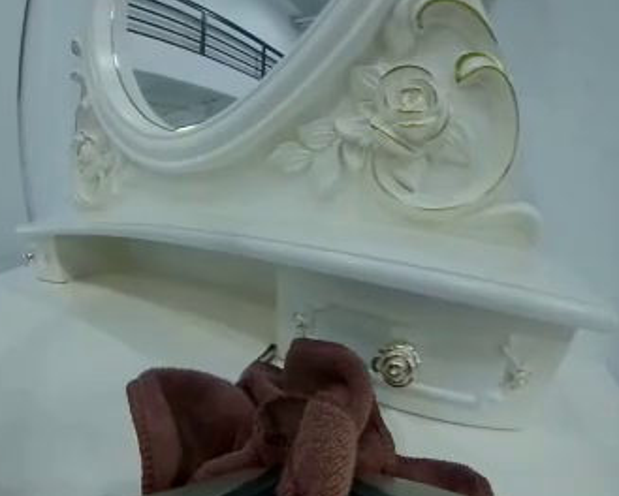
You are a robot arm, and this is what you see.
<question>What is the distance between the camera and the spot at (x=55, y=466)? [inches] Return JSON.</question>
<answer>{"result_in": 4}</answer>
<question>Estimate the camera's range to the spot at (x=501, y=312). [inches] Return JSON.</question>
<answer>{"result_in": 4}</answer>
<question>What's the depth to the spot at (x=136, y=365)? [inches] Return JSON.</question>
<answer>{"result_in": 7}</answer>
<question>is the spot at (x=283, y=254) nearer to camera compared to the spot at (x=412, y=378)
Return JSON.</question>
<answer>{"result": false}</answer>
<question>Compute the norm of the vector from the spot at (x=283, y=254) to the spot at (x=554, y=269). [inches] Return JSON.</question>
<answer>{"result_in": 9}</answer>
